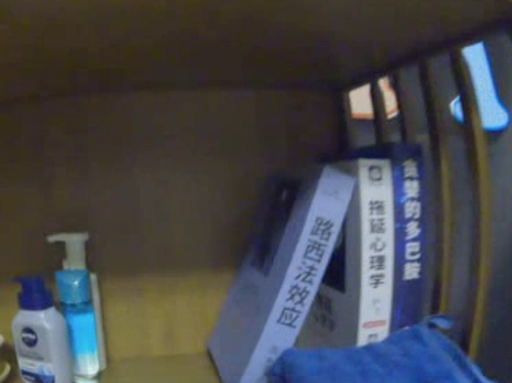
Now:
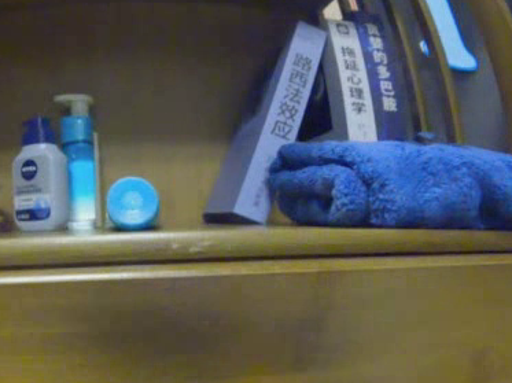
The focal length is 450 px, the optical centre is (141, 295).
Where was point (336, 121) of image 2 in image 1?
[351, 292]
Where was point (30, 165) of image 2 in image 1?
[30, 333]
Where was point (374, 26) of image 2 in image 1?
[412, 164]
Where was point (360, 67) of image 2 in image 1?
[387, 228]
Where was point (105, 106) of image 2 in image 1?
[102, 237]
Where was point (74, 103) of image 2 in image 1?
[69, 245]
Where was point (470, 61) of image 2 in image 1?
[504, 116]
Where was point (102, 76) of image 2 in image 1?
[99, 192]
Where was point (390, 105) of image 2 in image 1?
[412, 271]
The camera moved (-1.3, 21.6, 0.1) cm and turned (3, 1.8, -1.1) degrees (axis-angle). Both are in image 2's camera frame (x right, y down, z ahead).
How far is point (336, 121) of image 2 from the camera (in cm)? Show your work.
Same point in image 1: (351, 292)
Lens distortion: too large to triangulate
Estimated depth ≈ 38.5 cm
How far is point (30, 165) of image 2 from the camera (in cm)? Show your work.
Same point in image 1: (30, 333)
Lens distortion: too large to triangulate
Estimated depth ≈ 43.8 cm
